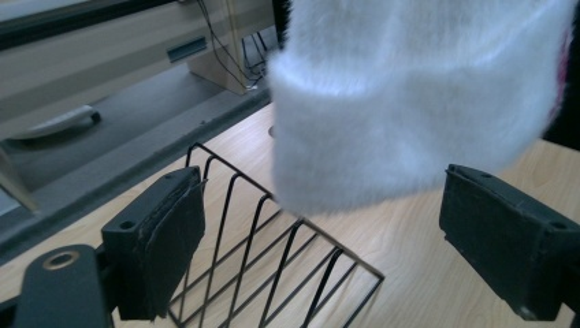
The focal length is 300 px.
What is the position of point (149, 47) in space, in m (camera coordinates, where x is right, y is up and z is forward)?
(-0.615, 0.513, 1.292)

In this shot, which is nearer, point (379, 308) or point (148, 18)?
point (379, 308)

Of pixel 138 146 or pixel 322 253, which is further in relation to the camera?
pixel 138 146

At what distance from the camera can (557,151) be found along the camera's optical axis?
1.519 ft

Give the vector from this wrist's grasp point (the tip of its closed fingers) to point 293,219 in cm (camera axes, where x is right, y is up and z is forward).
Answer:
(-0.5, -6.7, 29.0)

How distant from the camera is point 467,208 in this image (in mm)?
83

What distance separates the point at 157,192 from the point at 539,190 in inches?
19.98

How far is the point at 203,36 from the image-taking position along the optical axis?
1462 millimetres

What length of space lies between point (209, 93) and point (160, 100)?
11.61 inches

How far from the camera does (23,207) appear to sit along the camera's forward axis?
116.4cm

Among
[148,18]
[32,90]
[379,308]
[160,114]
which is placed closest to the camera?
[379,308]

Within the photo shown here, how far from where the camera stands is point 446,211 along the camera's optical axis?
9.4 centimetres

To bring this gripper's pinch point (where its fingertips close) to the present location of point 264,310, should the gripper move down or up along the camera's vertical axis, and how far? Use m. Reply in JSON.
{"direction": "down", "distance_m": 0.137}

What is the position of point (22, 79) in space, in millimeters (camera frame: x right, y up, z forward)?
(-924, 291, 1017)

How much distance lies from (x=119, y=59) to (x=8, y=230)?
0.792 metres

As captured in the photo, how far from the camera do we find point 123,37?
3.922 feet

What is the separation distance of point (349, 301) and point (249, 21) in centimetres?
163.0

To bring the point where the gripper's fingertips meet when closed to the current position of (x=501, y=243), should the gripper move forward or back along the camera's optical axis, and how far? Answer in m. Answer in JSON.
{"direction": "back", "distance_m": 0.042}

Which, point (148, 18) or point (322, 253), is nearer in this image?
point (322, 253)

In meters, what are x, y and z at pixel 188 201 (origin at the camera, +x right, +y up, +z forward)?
(-0.029, -0.010, 0.083)

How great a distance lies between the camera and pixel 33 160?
144.0 cm

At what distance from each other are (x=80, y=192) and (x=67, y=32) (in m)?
0.744

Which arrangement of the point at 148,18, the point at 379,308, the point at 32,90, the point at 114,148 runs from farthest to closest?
1. the point at 114,148
2. the point at 148,18
3. the point at 32,90
4. the point at 379,308

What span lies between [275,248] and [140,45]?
1.241 metres

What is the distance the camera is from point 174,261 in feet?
0.252

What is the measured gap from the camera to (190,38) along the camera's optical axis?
1418 millimetres

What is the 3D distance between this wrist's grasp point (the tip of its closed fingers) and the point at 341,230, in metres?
0.290
